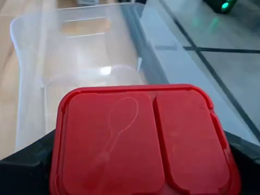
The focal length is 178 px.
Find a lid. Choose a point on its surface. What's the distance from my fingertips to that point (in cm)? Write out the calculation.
Where the fingertips would meet: pixel (131, 128), depth ≈ 10.9 cm
Lid: pixel (138, 142), depth ≈ 6.6 cm
Ahead = object depth − fingertip depth = 6.6 − 10.9 = -4.3 cm
Right of the fingertips ≈ -0.2 cm
Down from the fingertips ≈ -0.2 cm
Distance = √(ahead² + right² + down²) = √((-4.3)² + (-0.2)² + (-0.2)²) = 4.3 cm
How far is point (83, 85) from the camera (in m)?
0.226
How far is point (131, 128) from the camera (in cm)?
6.9
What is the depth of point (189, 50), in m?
1.860
